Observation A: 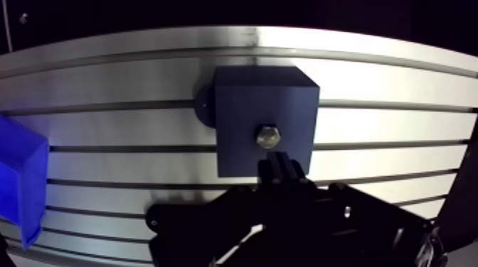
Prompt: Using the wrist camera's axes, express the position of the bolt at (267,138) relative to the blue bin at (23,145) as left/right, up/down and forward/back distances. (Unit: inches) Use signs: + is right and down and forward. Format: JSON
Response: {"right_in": 10.2, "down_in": -0.3, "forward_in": -2.0}

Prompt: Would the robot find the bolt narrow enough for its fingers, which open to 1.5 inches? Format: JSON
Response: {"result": true}

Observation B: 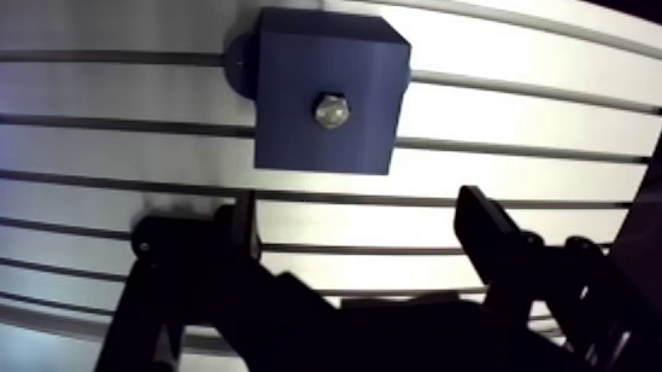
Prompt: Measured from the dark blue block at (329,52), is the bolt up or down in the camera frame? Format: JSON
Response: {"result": "down"}

